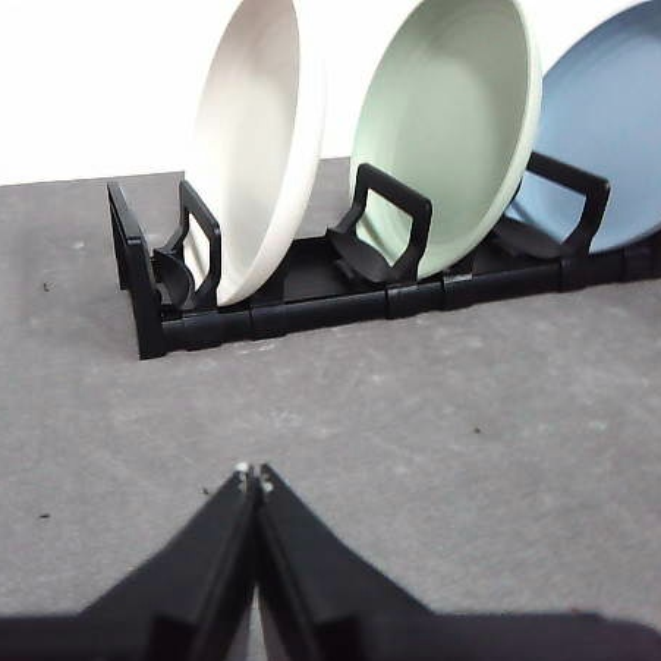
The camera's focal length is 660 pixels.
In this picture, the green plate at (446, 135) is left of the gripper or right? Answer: Right, no doubt.
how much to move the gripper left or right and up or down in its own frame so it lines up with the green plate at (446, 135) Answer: It's 5.4 in right and 1.9 in up.
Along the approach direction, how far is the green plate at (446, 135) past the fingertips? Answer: About 15.9 in along the axis.
